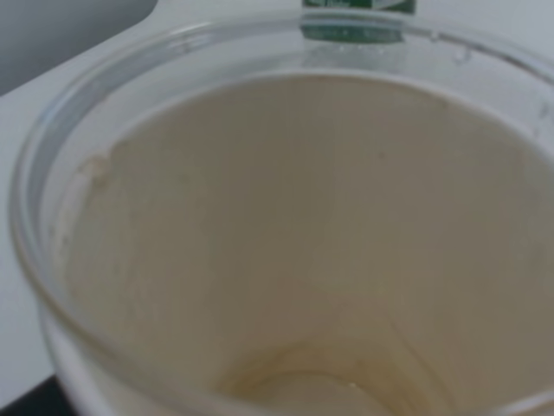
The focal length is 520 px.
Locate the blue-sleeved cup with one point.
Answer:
(286, 261)

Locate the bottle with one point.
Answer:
(357,8)

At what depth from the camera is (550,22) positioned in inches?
11.55
